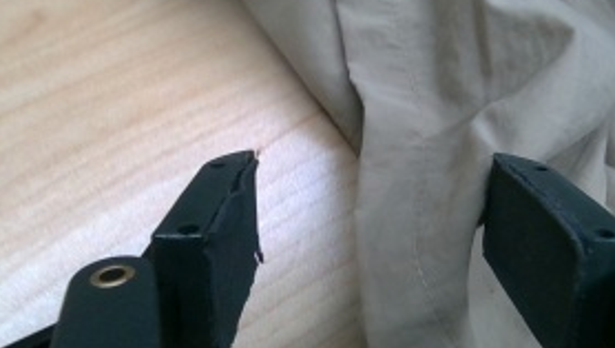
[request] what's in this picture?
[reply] two black gripper fingers are over a light wood surface, with a crumpled beige piece of fabric on the right side.
[request] Which is the more faraway one, point (x=348, y=271) or point (x=602, y=107)?
[reply] point (x=348, y=271)
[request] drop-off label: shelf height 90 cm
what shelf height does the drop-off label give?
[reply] 90 cm
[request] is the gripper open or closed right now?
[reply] it's open
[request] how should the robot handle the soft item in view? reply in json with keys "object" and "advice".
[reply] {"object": "beige fabric", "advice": "pinch a fold gently and lift slowly so it doesn't snag or pull at the stitching"}
